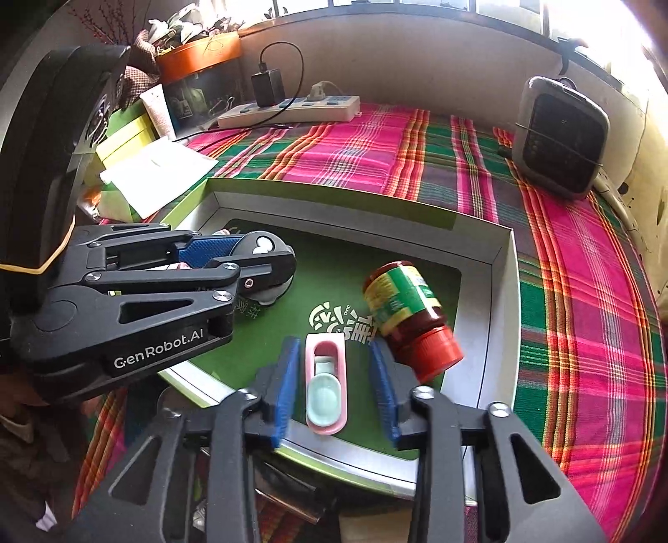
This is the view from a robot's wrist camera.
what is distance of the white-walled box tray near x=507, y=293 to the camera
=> 115mm
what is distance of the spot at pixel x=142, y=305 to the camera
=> 66mm
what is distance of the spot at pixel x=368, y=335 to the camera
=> 137mm
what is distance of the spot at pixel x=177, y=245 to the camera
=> 123mm
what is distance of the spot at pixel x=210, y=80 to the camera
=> 409mm
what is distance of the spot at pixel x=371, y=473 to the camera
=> 94mm
